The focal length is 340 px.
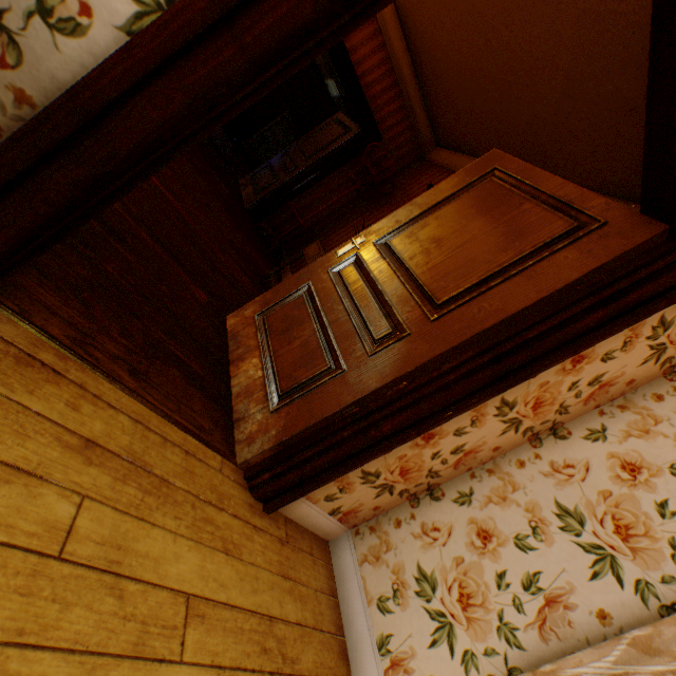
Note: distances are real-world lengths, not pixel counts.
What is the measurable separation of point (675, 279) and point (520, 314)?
63 cm

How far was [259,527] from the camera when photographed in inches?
64.6

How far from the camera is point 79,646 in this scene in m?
0.81

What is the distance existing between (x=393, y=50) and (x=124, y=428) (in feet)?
19.0

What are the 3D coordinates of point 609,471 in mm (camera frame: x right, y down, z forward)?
(1396, 686, 1734)

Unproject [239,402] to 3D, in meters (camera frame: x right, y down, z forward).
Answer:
(-0.58, 0.38, 2.00)

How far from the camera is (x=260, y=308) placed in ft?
8.11

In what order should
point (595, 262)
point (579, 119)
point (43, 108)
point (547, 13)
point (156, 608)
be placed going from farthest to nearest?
point (579, 119), point (547, 13), point (595, 262), point (156, 608), point (43, 108)

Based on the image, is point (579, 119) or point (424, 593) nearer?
point (424, 593)

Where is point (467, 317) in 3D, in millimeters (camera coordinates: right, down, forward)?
(624, -99, 1630)

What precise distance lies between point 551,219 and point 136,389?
2.12 metres

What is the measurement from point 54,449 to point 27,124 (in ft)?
2.77

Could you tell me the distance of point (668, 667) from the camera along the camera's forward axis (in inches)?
47.6

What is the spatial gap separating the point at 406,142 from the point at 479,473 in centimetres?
527

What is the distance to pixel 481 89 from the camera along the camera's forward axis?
370cm

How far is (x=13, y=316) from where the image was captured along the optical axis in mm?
1087

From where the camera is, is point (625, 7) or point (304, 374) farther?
point (625, 7)

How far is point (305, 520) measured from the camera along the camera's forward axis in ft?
6.50

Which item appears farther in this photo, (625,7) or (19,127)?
(625,7)

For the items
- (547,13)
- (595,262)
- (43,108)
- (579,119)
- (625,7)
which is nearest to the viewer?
(43,108)

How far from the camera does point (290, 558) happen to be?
1739 mm

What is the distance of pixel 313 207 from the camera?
18.9ft

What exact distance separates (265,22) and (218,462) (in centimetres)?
161
